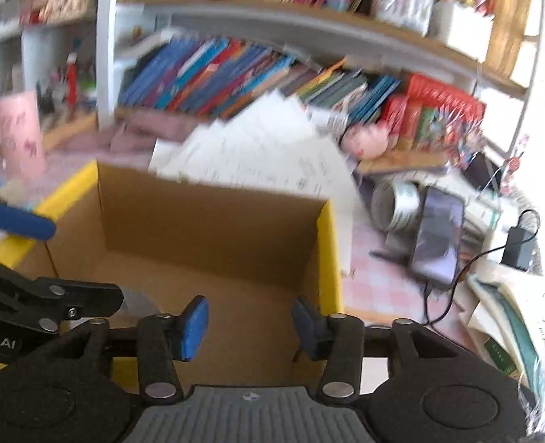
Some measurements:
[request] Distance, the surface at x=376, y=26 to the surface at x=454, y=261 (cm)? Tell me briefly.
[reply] Straight line: 42.3 cm.
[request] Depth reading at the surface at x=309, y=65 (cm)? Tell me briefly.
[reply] Roughly 57.9 cm from the viewpoint.
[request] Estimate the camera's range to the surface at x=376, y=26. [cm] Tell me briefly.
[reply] Close to 44.8 cm.
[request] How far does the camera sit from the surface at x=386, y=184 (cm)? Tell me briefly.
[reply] It's roughly 47.0 cm from the lens.
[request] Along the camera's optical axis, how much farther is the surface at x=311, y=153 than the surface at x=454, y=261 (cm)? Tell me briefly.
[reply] By about 18.8 cm.
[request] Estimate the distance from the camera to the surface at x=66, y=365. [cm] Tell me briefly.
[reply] 5.3 cm or so.
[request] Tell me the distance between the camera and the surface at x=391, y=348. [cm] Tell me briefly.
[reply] That's 8.0 cm.
